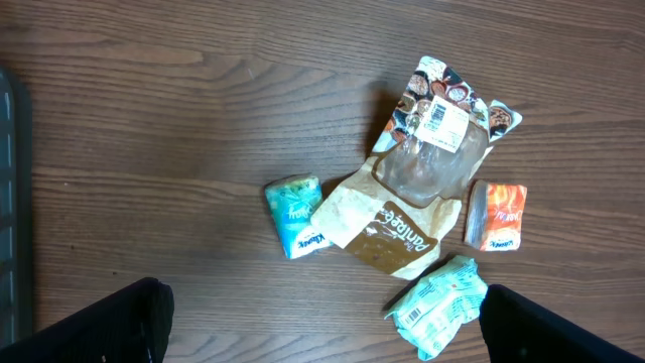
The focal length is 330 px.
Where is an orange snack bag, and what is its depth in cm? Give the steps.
Location: (496, 208)
Opposite edges: (491, 250), (499, 184)
Span in pixels = sqrt((499 - 491)^2 + (250 - 184)^2) = 66 px
Physical span ≈ 7.3 cm
Depth = focal length * physical span / span in pixels = 330 * 7.3 / 66 = 36.5 cm
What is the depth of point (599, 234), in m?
0.416
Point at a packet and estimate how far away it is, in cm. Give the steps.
Location: (439, 306)
Opposite edges: (405, 339), (476, 273)
Span in pixels = sqrt((476 - 405)^2 + (339 - 273)^2) = 97 px
Physical span ≈ 10.8 cm
Depth = focal length * physical span / span in pixels = 330 * 10.8 / 97 = 36.7 cm
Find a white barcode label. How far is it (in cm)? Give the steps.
Location: (441, 127)
Opposite edges: (434, 144), (454, 105)
Span in pixels = sqrt((454 - 434)^2 + (144 - 105)^2) = 44 px
Physical span ≈ 3.8 cm
Depth = focal length * physical span / span in pixels = 330 * 3.8 / 44 = 28.5 cm
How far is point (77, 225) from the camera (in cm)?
30.8
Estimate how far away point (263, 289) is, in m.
0.346
